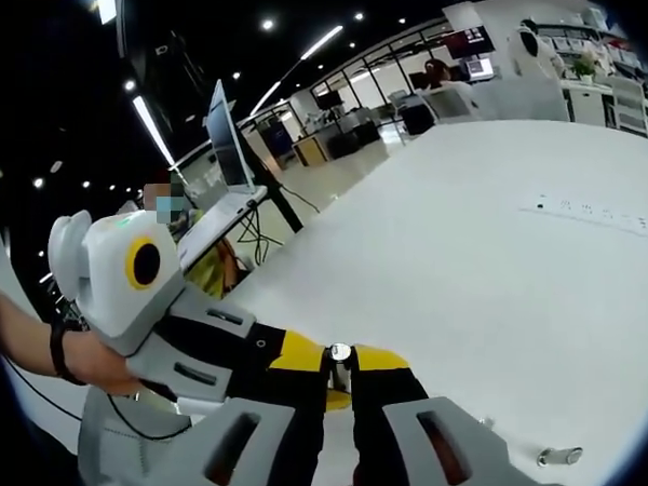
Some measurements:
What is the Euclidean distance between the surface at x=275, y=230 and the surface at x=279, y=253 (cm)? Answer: 238.9 cm
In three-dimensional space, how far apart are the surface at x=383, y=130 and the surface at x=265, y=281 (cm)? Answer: 502.3 cm
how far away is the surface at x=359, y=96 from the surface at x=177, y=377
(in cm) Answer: 605.3 cm
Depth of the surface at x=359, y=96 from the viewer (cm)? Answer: 479.1 cm
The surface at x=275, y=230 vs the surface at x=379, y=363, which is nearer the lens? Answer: The surface at x=379, y=363
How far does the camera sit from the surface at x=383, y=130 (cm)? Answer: 451.9 cm
